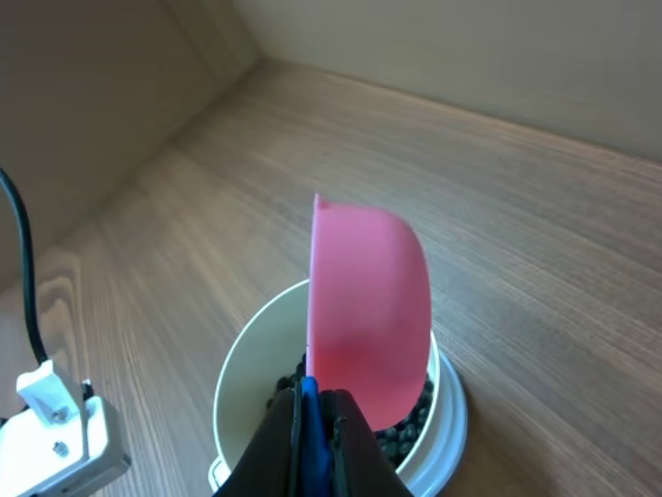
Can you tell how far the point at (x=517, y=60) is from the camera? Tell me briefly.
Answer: 437 millimetres or so.
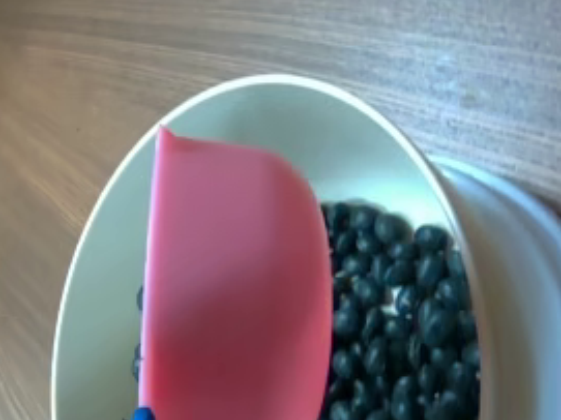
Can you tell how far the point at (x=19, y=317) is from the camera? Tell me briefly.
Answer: 484 millimetres or so.
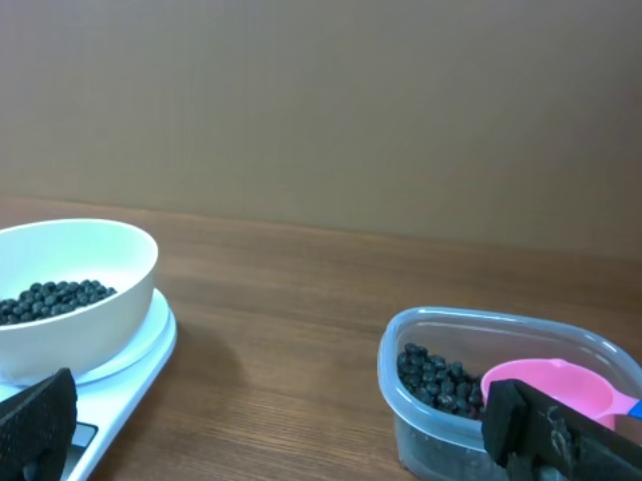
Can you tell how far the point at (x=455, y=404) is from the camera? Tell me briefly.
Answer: 286 millimetres or so.
